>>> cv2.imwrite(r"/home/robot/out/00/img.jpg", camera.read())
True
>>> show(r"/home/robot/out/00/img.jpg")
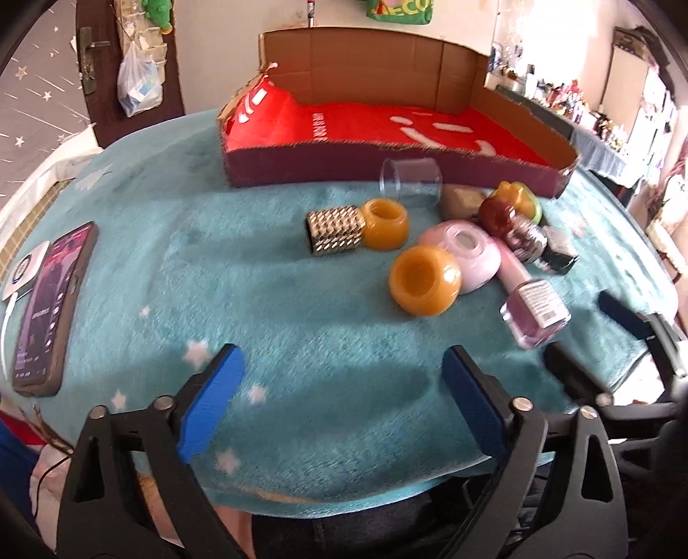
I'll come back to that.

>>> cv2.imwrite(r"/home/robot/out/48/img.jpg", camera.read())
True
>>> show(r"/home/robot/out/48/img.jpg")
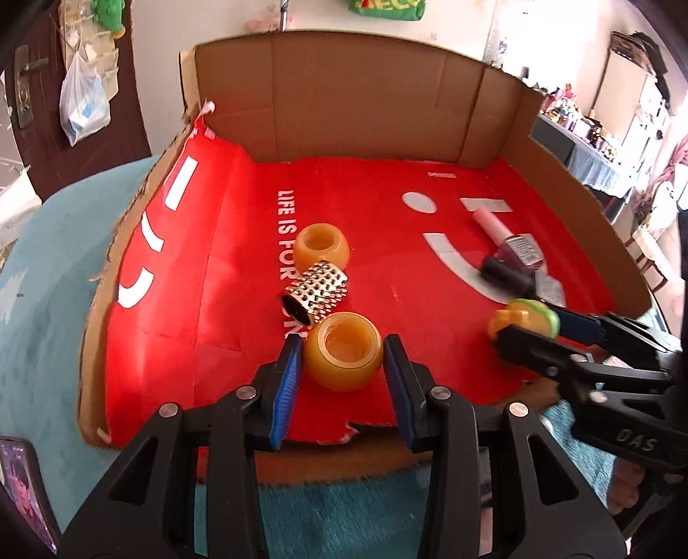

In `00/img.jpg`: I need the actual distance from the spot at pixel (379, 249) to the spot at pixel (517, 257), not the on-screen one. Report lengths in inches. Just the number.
4.0

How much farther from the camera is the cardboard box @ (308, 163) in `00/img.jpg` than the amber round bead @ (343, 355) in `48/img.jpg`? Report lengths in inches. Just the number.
3.1

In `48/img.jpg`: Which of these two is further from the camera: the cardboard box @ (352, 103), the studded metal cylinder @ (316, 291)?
cardboard box

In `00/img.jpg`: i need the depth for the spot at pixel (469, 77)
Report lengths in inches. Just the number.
12.8

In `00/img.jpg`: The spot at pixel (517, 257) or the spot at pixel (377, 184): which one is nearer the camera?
spot at pixel (517, 257)

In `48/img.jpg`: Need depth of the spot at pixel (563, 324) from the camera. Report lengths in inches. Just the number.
5.0

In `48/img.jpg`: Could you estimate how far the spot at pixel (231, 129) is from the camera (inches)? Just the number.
8.3

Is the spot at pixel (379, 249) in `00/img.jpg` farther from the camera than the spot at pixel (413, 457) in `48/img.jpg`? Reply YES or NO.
YES

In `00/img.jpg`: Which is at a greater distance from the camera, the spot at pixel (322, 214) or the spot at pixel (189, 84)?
spot at pixel (189, 84)

